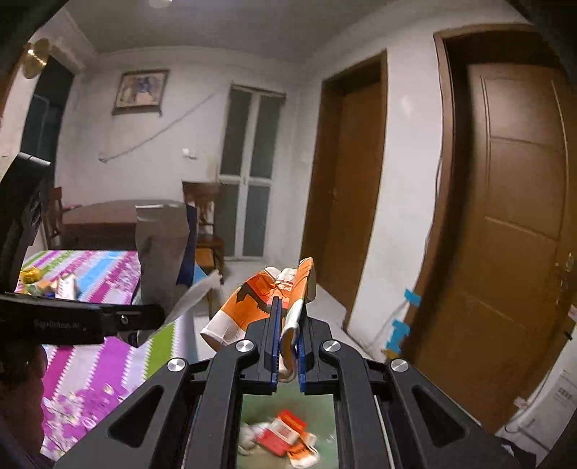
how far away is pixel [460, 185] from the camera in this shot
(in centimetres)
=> 85.5
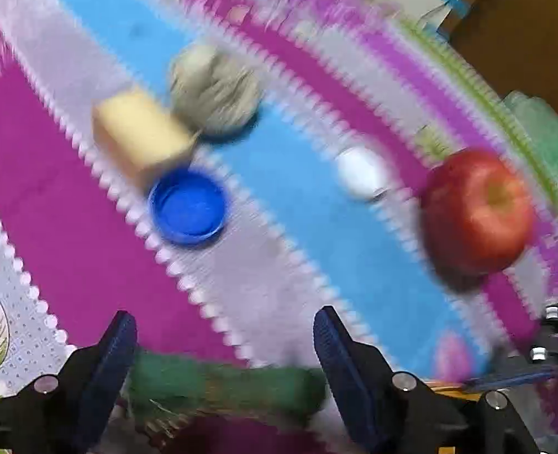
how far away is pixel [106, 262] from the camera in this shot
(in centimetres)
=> 13.7
